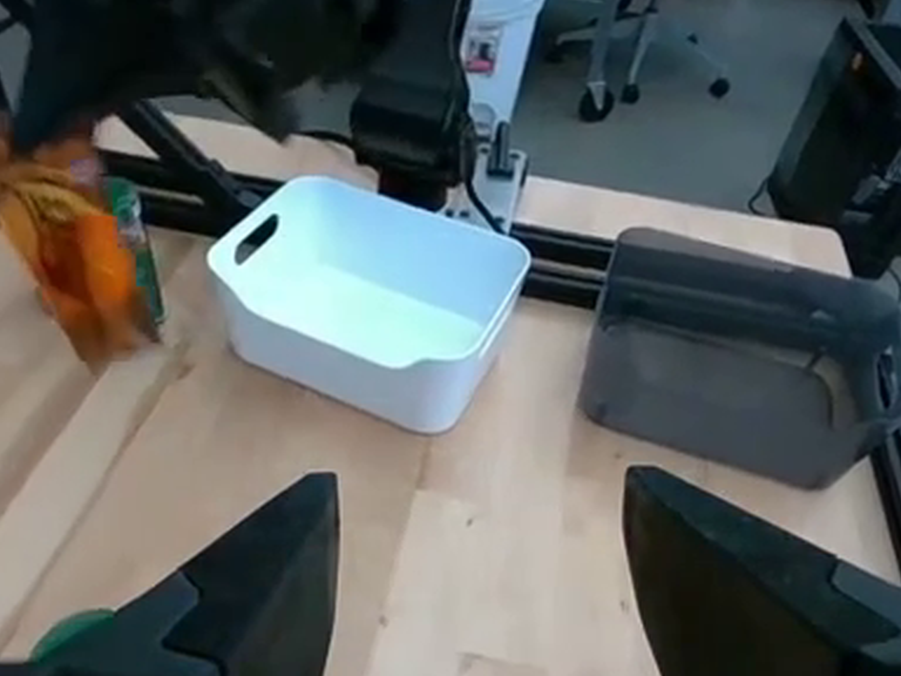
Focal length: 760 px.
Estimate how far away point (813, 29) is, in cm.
335.8
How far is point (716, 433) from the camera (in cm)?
49.5
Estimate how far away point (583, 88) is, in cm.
278.9
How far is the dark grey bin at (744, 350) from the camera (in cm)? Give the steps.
Real span ~ 14.4 cm
Edges: (728, 464), (777, 264)
Span in pixels = sqrt((777 - 728)**2 + (464 - 264)**2) = 206 px
Depth = focal length * real span / span in pixels = 760 * 14.4 / 206 = 53.1 cm
